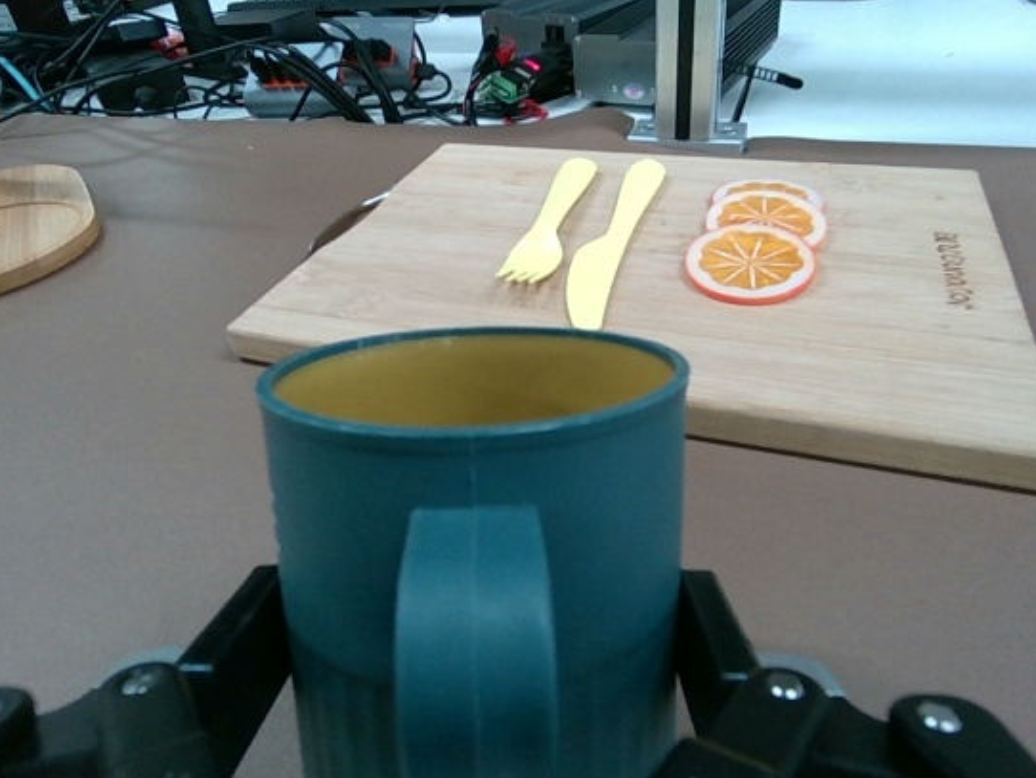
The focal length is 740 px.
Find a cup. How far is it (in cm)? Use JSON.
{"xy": [476, 484], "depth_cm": 10.8}
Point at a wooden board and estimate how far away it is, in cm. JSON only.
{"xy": [901, 366], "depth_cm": 27.4}
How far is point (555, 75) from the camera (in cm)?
66.1
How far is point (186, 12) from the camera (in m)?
0.854
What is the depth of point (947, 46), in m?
0.714
